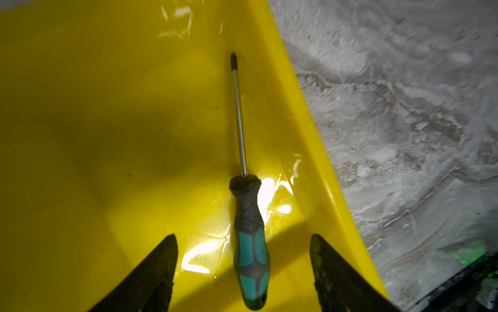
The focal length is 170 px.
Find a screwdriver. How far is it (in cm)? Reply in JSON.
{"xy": [251, 257], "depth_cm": 14.0}
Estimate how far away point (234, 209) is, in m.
0.169
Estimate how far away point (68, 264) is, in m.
0.106
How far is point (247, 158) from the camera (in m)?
0.168
